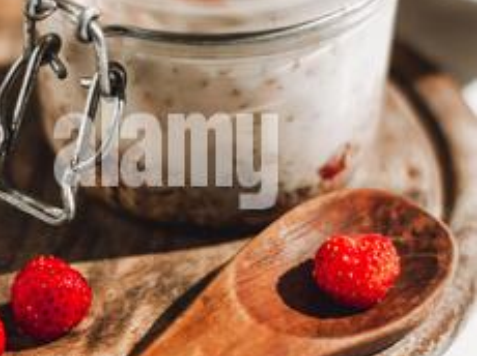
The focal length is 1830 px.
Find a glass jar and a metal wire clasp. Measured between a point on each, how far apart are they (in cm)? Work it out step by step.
Glass jar: at (235, 25), depth ~ 41.9 cm
Metal wire clasp: at (23, 92), depth ~ 42.6 cm
Gap in the image plane ~ 5.1 cm
Depth gap = 42.6 - 41.9 = 0.7 cm
Straight-line distance = sqrt(gap in the image plane**2 + depth gap**2) = sqrt(5.1**2 + 0.7**2) = 5.1 cm
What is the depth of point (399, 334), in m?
0.413
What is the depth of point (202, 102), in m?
0.430
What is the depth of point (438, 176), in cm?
46.9
